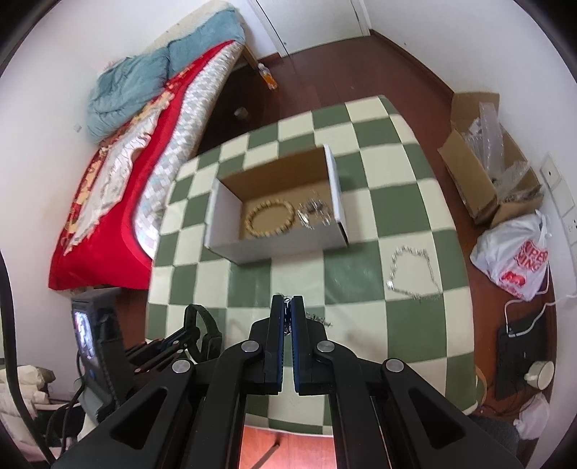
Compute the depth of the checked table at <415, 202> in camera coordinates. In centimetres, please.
27.1 centimetres

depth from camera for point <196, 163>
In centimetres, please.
52.2 centimetres

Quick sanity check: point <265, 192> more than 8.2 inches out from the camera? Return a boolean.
true

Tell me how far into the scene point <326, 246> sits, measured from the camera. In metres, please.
0.291 metres

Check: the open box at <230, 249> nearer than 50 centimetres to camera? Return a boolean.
true

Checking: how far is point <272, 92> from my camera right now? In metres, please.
1.367 metres

